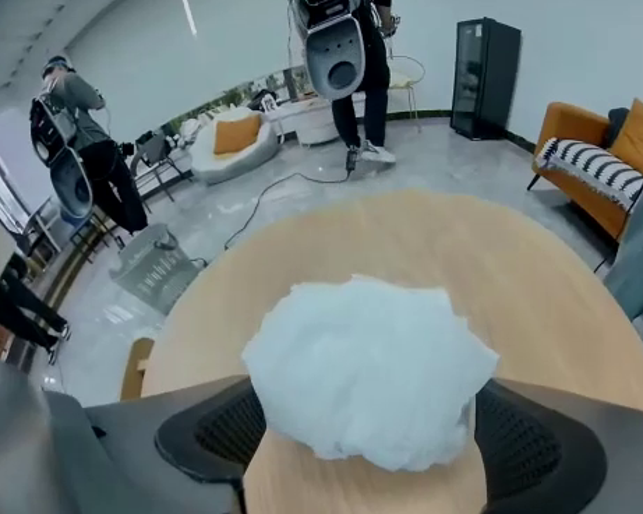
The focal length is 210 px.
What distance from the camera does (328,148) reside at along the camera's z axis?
6.057 ft

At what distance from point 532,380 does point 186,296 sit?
35.2cm

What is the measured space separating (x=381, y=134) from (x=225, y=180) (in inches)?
56.97

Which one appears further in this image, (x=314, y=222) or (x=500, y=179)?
(x=500, y=179)

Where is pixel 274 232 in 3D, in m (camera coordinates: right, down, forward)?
(-0.062, -0.032, 0.279)

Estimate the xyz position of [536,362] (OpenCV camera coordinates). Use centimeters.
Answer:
(15.2, 7.5, 9.2)

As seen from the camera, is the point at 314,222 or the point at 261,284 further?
the point at 314,222

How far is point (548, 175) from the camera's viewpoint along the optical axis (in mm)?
647

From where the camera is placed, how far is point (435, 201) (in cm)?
24.2

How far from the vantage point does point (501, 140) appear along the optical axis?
1.42 metres

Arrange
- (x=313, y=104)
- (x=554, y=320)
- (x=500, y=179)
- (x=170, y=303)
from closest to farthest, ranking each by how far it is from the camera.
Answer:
(x=554, y=320)
(x=170, y=303)
(x=500, y=179)
(x=313, y=104)

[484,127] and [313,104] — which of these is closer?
[484,127]

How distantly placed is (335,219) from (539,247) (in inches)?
9.47

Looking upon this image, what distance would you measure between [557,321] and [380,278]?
0.16 meters

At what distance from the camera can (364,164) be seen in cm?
144.1

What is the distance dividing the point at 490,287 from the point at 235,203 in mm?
1613

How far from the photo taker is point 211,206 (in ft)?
5.27

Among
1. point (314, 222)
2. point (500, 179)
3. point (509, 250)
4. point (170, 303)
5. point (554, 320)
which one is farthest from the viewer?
point (500, 179)

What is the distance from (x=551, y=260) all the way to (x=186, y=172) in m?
3.20

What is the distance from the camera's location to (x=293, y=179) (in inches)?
59.42

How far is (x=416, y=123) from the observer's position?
2004 millimetres

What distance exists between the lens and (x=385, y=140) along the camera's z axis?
1.74 m

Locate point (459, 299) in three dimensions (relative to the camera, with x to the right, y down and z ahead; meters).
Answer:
(0.113, 0.034, 0.147)
